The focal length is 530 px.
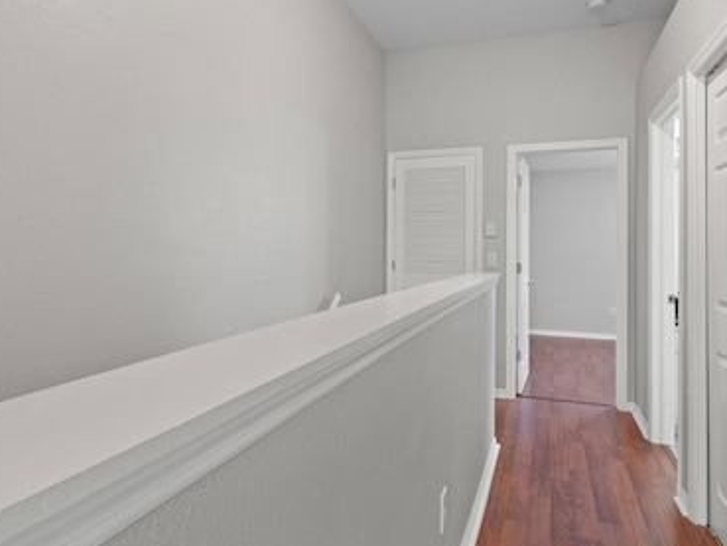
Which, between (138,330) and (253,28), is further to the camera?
(253,28)

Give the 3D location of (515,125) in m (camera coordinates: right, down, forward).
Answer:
(1.18, -1.15, 4.04)

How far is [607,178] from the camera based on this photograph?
277 inches

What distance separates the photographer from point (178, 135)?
2020mm

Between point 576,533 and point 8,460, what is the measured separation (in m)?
2.42

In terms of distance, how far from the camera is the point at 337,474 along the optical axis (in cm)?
84

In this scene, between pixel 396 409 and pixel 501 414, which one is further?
pixel 501 414

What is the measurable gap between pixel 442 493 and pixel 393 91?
3533mm

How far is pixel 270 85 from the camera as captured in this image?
268cm

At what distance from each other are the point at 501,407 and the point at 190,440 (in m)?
3.83

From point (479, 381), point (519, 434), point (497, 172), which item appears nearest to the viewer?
point (479, 381)

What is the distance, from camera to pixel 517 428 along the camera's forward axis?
3522 mm

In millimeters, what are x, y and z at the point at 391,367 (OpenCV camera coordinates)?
(58, 195, 1105)

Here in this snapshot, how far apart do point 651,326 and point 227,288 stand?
250 centimetres

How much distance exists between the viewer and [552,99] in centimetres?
393

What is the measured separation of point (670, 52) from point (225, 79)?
2.23m

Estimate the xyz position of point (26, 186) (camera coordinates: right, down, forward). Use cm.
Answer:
(-93, -24, 144)

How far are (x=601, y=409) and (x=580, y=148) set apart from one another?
6.37ft

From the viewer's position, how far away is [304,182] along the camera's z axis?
3.07 meters

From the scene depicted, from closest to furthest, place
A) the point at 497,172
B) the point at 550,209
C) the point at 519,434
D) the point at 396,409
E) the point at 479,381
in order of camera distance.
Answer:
the point at 396,409
the point at 479,381
the point at 519,434
the point at 497,172
the point at 550,209

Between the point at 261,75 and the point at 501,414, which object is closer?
the point at 261,75

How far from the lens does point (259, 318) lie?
2.60 metres

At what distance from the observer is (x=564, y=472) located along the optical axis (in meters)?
2.85
